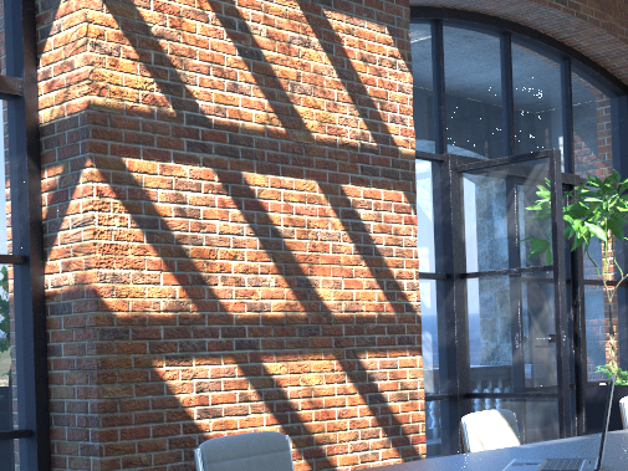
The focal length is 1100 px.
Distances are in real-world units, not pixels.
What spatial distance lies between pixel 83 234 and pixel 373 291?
1999 millimetres

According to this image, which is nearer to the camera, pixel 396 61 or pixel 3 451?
pixel 3 451

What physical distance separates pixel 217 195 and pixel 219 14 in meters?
0.93

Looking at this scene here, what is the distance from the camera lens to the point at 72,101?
5.12 metres

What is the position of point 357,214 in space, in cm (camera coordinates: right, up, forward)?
(25, 12, 637)

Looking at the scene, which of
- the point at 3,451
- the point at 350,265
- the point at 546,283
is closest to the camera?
the point at 3,451

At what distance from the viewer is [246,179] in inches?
226

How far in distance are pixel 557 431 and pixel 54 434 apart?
11.6ft

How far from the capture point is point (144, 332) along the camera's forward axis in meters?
5.14

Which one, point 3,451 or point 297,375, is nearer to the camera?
point 3,451

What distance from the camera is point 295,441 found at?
5.81m

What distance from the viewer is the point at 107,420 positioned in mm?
4919

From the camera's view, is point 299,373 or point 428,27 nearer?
point 299,373

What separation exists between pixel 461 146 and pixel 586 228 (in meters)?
1.14

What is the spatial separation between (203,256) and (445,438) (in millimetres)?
2888

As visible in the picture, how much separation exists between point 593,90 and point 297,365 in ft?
15.6

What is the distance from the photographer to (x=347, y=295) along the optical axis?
20.5ft

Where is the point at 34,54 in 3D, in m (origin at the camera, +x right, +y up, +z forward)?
(-1.34, 0.87, 5.32)

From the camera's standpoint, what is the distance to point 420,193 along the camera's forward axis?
7633mm

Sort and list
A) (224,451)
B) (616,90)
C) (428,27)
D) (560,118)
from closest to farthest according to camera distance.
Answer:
(224,451) < (428,27) < (560,118) < (616,90)

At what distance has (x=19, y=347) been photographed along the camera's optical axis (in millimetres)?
5172

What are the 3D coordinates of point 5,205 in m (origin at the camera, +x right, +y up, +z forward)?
(-1.47, 0.14, 5.21)

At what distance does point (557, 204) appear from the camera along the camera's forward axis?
7300 millimetres
